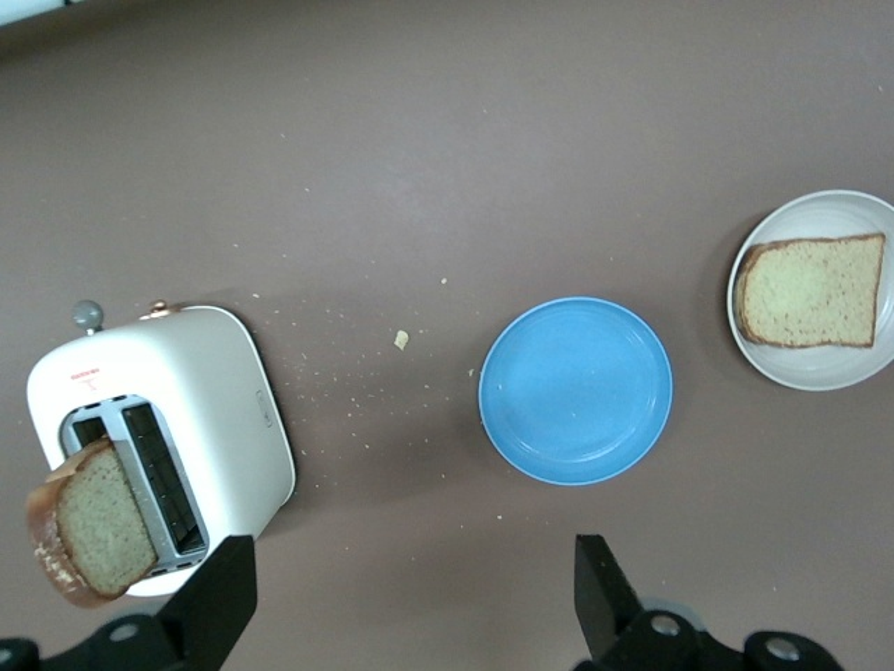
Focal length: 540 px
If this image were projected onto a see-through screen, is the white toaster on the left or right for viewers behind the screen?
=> right
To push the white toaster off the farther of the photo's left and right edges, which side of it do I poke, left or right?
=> left
